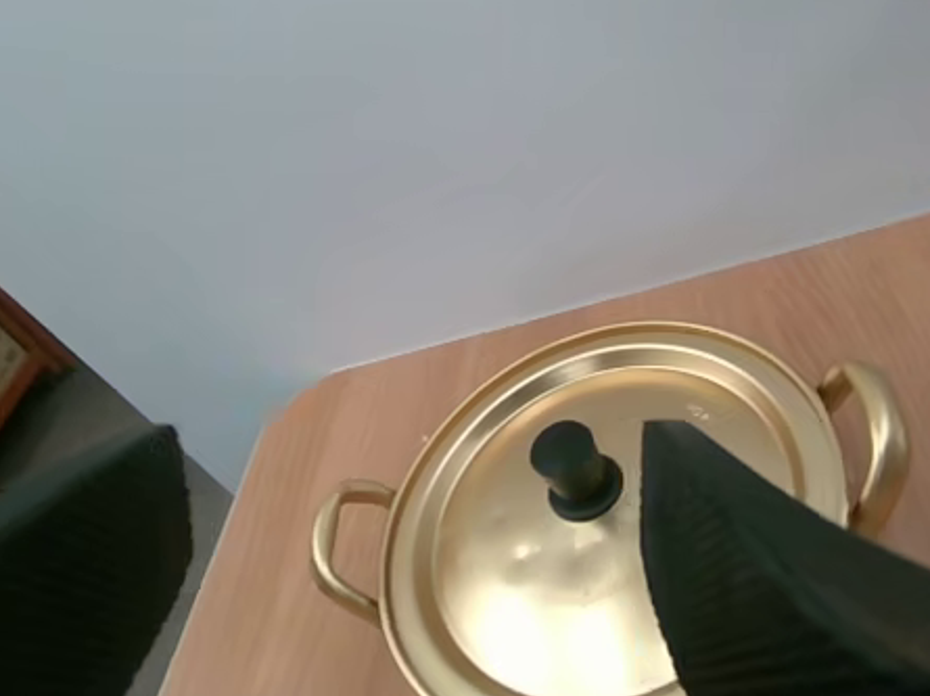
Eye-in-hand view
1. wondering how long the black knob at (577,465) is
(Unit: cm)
Somewhere around 3.3 cm.
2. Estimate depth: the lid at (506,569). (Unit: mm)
Roughly 280 mm from the viewpoint.
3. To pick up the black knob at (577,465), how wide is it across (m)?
Something like 0.022 m.
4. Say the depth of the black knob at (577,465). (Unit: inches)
It's roughly 10.5 in from the lens.
